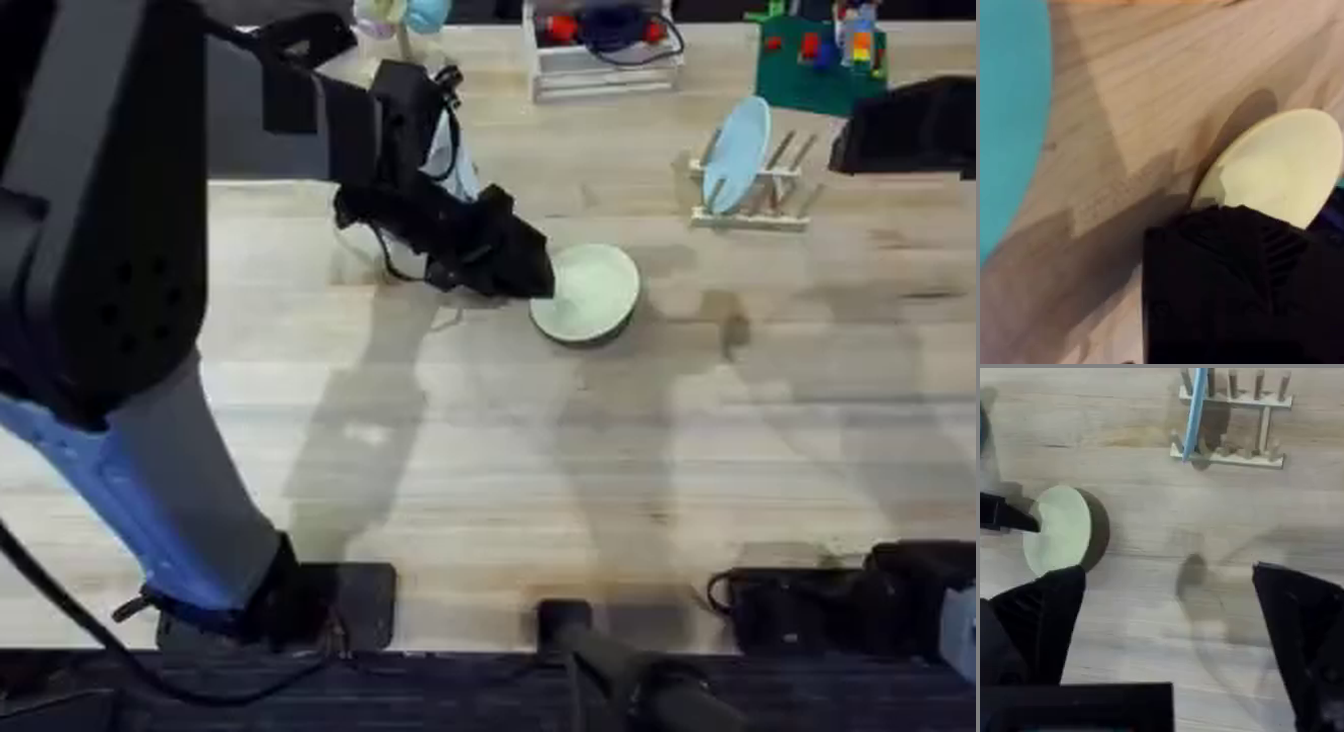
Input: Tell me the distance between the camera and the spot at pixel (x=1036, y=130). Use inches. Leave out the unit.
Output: 3.2
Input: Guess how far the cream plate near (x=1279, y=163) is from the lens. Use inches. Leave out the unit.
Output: 8.1
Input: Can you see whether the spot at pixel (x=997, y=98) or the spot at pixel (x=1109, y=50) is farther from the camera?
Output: spot at pixel (x=1109, y=50)
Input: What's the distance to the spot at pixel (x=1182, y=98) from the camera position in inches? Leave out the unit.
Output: 5.8
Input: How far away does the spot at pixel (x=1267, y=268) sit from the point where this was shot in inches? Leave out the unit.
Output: 6.0
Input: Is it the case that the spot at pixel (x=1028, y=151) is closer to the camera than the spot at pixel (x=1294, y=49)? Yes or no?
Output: Yes.
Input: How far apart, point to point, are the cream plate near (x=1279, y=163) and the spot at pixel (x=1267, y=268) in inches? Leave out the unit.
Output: 2.9
